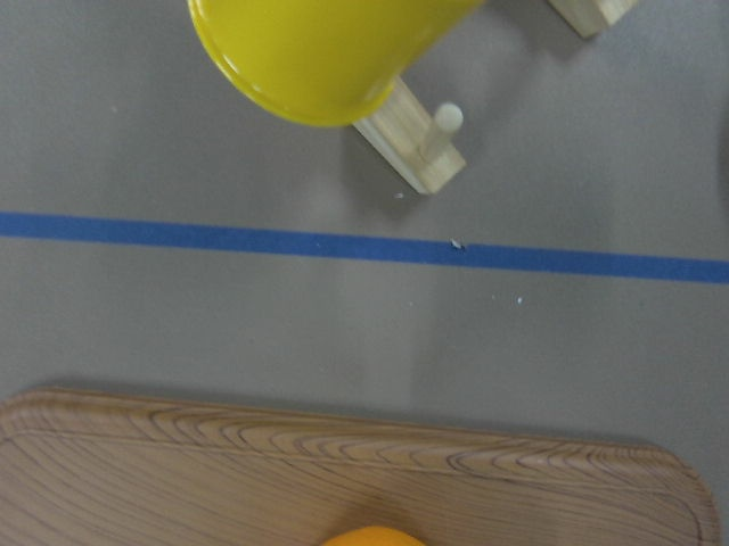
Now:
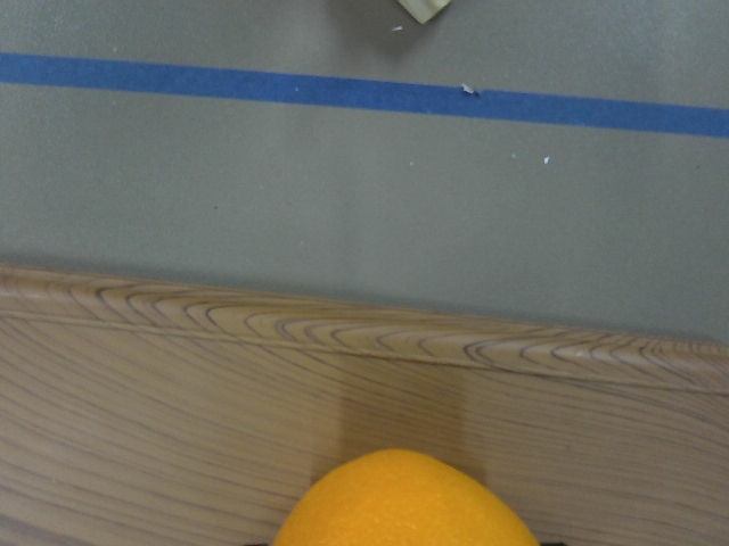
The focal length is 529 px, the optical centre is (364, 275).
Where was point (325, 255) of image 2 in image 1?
[340, 379]
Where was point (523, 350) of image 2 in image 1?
[494, 460]
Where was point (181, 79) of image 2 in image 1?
[224, 237]
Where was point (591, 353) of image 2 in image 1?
[549, 460]
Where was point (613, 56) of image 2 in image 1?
[574, 216]
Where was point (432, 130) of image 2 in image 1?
[426, 277]
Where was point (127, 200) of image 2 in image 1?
[180, 336]
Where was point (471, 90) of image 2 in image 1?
[458, 244]
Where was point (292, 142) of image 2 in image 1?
[313, 288]
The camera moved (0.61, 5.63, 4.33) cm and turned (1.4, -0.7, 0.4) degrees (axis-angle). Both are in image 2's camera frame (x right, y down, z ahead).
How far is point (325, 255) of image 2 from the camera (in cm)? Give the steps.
In image 1: (340, 379)
Lens distortion: small
With the camera's turn undone = (340, 379) rotated by (-1.4, 0.7, -0.4) degrees = (347, 393)
Shift in y = 393 - 255 = 138 px
Pixels from centre = 393 - 275 = 118 px
Depth = (focal length * move down - pixels from centre * move ahead) / shift = (529 * 5.63 - 118 * 4.33) / 138 = (2978.27 - 510.94) / 138 = 2467.33 / 138 = 17.9 cm
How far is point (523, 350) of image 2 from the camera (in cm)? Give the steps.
In image 1: (494, 460)
Lens distortion: small
With the camera's turn undone = (494, 460) rotated by (-1.4, 0.7, -0.4) degrees = (503, 474)
Shift in y = 474 - 350 = 124 px
Pixels from centre = 474 - 275 = 199 px
Depth = (focal length * move down - pixels from centre * move ahead) / shift = (529 * 5.63 - 199 * 4.33) / 124 = (2978.27 - 861.67) / 124 = 2116.6 / 124 = 17.1 cm
